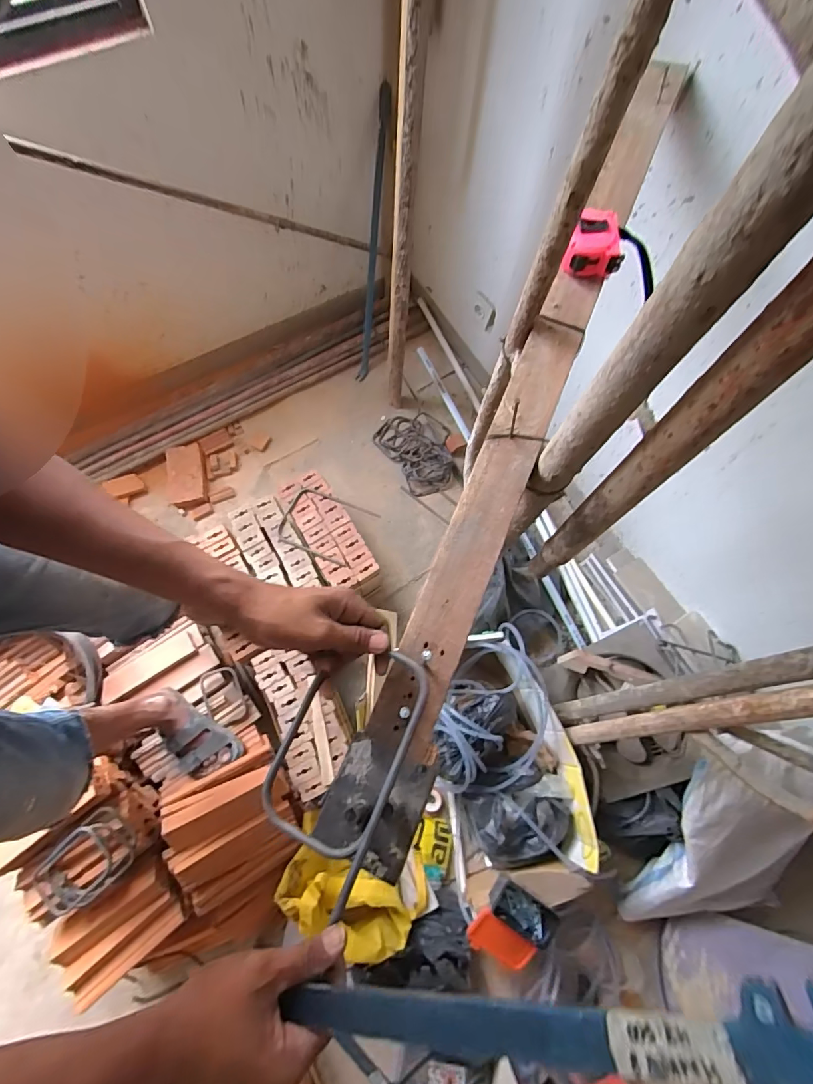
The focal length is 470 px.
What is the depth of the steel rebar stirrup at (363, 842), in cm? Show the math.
Opposite edges: (428, 678), (331, 923)
Physical size ~ 21.5 cm
Size in pixels = sqrt((428 - 331)**2 + (923 - 678)**2) = 264 px
Depth = focal length * physical size / size in pixels = 470 * 21.5 / 264 = 38.3 cm
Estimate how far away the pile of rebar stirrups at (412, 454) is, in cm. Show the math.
Opposite edges: (393, 415), (448, 489)
Physical size ~ 30.6 cm
Size in pixels = sqrt((448 - 393)**2 + (489 - 415)**2) = 92 px
Depth = focal length * physical size / size in pixels = 470 * 30.6 / 92 = 156.3 cm
